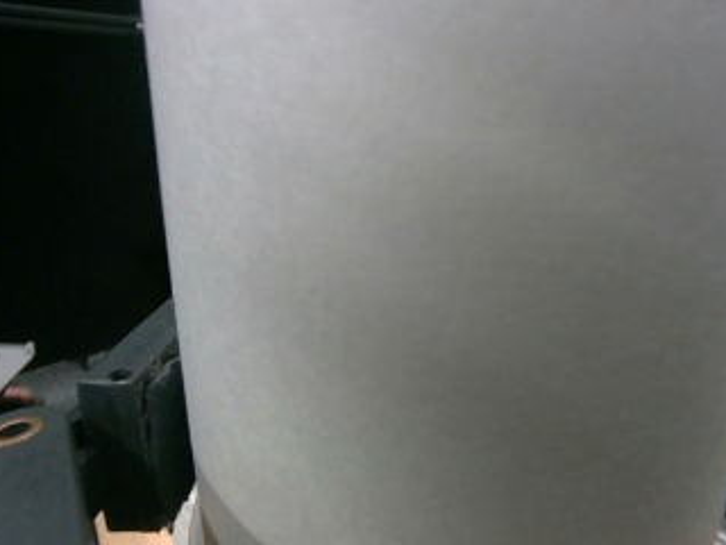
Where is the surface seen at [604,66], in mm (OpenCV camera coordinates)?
(18, -15, 35)

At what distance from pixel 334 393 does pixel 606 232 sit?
29mm

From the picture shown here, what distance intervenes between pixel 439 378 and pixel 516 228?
16 mm

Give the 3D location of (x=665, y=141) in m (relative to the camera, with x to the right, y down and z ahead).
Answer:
(0.024, -0.010, 0.037)

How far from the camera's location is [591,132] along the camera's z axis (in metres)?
0.037

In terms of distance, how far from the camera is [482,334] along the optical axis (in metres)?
0.044

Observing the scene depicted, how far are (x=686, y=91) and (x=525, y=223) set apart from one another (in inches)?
0.60

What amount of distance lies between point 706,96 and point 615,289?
0.017m

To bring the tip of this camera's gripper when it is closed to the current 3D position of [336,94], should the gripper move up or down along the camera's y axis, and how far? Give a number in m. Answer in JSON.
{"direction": "up", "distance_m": 0.021}

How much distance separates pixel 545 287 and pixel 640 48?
2.0cm

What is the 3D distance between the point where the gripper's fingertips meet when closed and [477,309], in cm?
6.9

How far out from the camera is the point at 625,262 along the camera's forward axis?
0.041 meters

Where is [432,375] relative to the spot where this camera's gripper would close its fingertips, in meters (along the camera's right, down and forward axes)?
(-0.009, 0.003, -0.066)

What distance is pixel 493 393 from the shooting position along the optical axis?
4.6 cm

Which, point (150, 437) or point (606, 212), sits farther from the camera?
point (150, 437)

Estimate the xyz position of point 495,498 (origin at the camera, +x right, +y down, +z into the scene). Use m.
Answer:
(0.014, 0.023, 0.050)

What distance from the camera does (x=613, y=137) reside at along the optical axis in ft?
0.121

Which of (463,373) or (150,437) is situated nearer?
(463,373)

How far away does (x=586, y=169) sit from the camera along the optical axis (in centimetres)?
3.8

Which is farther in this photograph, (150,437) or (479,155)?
(150,437)

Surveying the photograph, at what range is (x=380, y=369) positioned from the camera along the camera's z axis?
4.7cm

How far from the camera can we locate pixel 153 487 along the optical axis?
69 millimetres

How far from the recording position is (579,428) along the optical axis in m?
0.046
